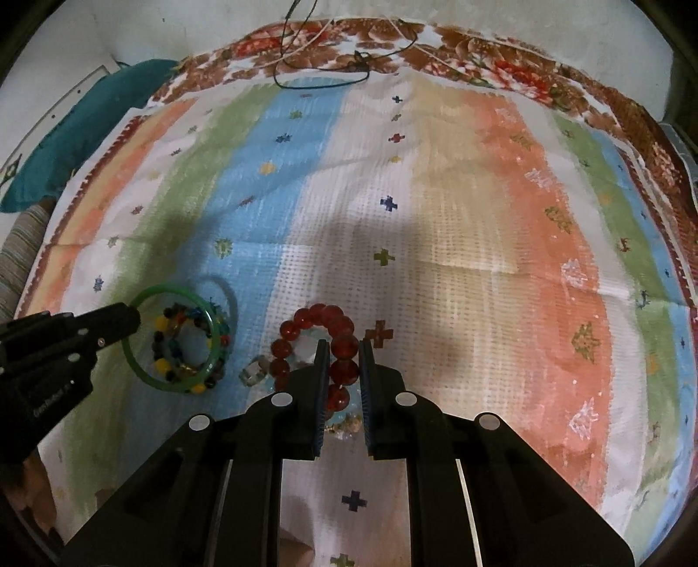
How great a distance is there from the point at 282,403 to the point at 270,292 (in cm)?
13.2

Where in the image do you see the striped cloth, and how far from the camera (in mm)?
(480, 218), 213 mm

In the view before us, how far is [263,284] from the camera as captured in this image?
199 millimetres

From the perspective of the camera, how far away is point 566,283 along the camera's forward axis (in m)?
0.181

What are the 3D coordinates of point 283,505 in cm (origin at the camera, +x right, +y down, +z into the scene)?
(-4.2, 14.3, 12.7)

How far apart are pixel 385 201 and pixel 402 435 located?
195mm

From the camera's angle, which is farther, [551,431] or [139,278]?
[139,278]

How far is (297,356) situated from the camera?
0.545 ft

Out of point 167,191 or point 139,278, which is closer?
point 139,278

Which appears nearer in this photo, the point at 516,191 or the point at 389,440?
the point at 389,440

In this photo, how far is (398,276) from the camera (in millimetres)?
191

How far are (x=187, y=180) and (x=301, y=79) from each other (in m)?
0.295

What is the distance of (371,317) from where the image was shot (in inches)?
7.09

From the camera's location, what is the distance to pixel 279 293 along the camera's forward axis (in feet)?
0.638

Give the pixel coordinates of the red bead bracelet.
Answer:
(345, 345)

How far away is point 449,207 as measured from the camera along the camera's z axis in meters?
0.219

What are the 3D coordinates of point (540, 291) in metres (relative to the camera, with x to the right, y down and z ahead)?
(0.157, 0.005, 0.179)

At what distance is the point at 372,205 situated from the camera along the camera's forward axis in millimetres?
221

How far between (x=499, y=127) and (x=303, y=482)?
454 millimetres
